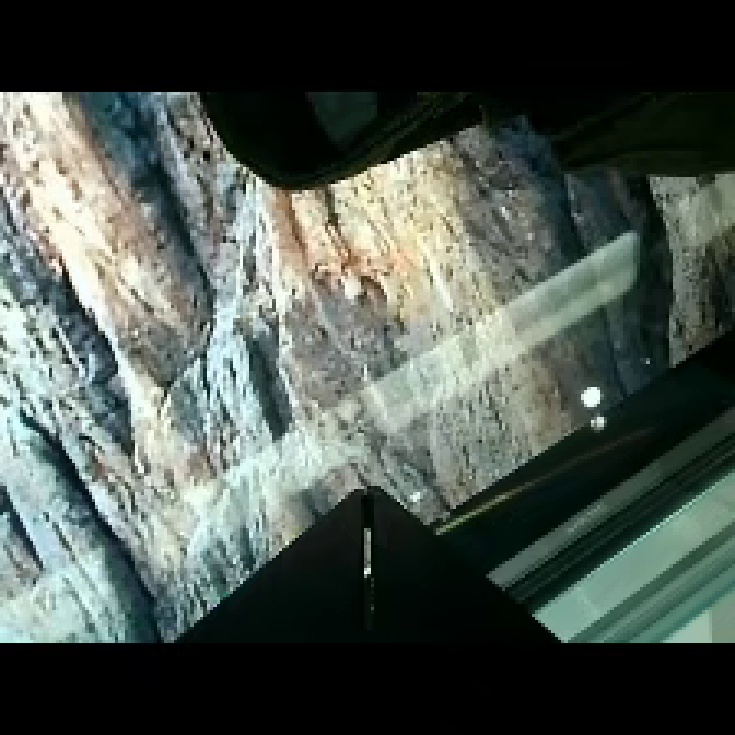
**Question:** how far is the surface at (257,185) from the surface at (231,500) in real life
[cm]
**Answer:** approximately 12.2 cm

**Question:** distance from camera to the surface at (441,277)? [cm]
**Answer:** approximately 32.5 cm

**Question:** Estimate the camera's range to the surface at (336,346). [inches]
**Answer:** approximately 12.4 in

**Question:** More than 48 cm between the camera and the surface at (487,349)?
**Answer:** no

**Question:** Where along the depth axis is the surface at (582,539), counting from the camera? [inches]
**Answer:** approximately 14.1 in

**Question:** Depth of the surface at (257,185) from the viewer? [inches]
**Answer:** approximately 11.4 in

